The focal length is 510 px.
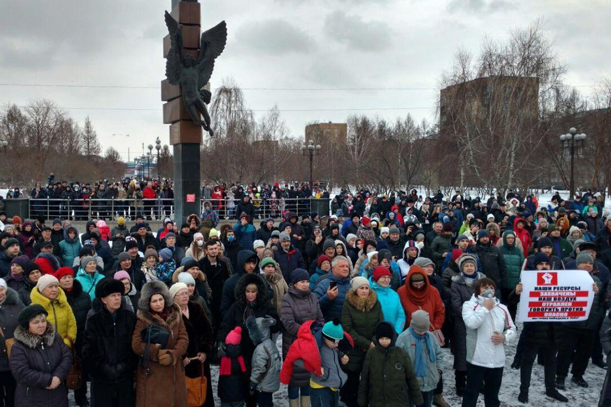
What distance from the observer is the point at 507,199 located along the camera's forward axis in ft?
69.9

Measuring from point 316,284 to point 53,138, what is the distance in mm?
55699

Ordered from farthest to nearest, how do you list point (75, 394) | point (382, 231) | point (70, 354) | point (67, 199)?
point (67, 199) > point (382, 231) > point (75, 394) > point (70, 354)

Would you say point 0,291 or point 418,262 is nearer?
point 0,291

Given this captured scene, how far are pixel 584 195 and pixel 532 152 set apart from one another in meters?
13.1

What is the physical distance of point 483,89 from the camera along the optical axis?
3062 centimetres

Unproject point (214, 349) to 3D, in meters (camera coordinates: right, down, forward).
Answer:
(-0.99, 1.60, 5.55)

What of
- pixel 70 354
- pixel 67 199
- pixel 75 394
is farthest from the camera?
pixel 67 199

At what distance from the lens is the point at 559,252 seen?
933 centimetres

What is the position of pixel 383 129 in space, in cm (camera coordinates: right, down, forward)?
(694, -657, 4528)

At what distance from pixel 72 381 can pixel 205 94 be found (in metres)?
10.8

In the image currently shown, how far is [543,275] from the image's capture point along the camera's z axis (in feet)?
20.2

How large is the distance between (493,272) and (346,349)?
332 centimetres

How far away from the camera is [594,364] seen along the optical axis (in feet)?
23.8

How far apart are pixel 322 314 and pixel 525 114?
2741cm

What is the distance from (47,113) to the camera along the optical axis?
5394 centimetres

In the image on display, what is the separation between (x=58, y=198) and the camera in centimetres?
2336

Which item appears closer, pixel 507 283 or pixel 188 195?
pixel 507 283

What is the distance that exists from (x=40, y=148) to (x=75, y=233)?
160 ft

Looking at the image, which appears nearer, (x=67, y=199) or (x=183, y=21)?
(x=183, y=21)

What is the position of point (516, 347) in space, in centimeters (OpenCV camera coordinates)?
(323, 221, 775)

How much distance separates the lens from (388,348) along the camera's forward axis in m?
4.68

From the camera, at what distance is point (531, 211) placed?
1875 cm
